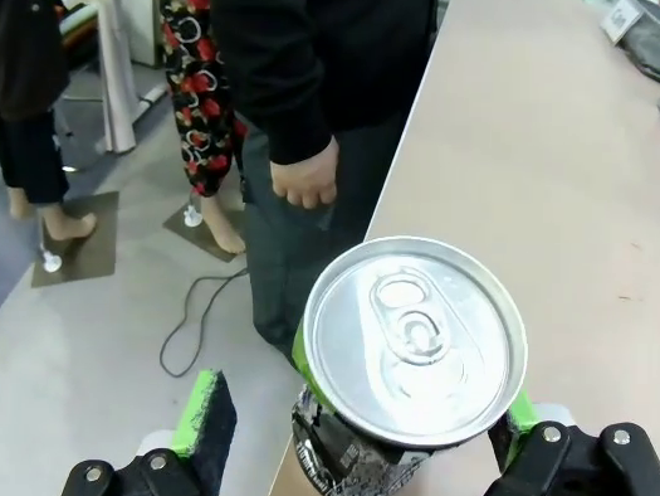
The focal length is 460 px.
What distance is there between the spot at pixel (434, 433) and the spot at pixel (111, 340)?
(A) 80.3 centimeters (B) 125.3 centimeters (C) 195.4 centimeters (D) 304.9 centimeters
B
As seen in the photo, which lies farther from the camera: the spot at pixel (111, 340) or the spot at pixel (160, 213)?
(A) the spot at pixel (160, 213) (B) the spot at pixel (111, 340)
A
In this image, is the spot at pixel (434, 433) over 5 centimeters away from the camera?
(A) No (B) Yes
B
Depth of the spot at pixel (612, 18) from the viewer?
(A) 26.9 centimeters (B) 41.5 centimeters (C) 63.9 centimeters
C
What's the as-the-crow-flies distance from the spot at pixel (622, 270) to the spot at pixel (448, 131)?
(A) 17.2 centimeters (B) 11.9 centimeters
A
